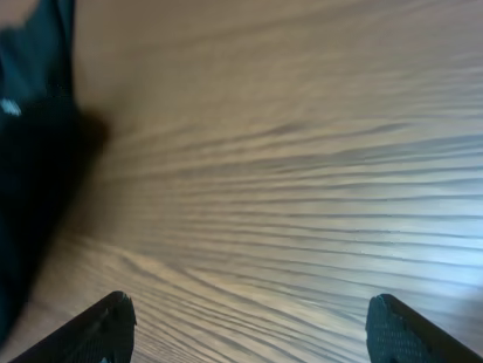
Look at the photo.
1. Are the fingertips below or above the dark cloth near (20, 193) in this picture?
below
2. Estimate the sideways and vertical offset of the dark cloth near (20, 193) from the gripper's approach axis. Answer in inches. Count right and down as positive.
(-8.8, 3.9)
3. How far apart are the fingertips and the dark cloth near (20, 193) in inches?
13.8
